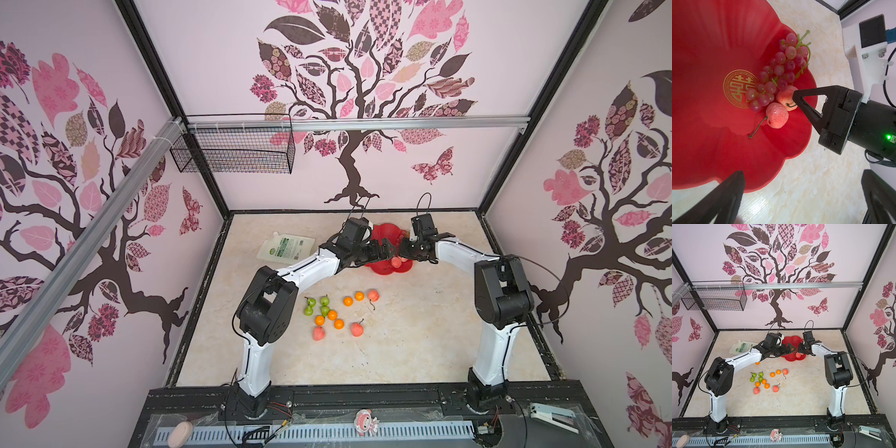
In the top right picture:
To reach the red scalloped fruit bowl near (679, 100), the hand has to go left.
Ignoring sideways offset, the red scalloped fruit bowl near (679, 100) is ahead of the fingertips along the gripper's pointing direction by 0.069 m.
